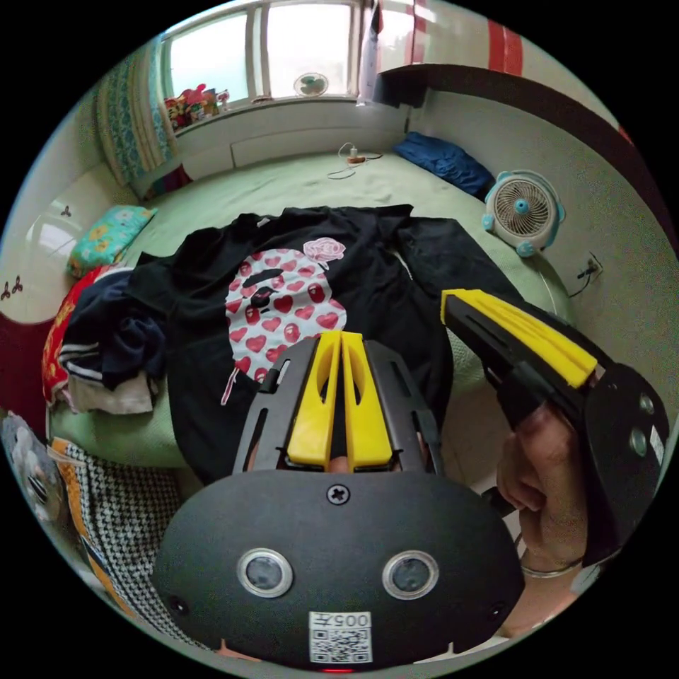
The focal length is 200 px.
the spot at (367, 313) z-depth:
13 inches.
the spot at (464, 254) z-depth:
16 inches.
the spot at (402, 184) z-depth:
27 inches.
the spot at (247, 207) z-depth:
23 inches.
